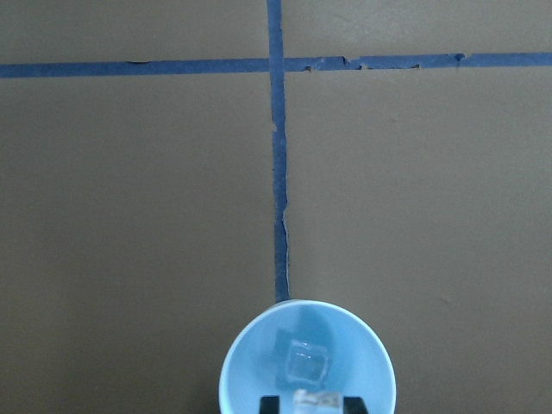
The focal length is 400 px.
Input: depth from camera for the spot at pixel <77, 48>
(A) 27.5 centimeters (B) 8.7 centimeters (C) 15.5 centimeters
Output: A
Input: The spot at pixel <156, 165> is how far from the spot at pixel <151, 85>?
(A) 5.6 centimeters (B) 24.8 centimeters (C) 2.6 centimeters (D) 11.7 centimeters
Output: A
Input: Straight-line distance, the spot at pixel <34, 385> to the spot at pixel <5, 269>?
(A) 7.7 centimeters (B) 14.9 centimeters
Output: A
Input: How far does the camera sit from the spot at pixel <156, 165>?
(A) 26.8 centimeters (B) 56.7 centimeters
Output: A
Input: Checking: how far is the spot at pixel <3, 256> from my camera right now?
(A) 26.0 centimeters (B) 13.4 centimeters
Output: A
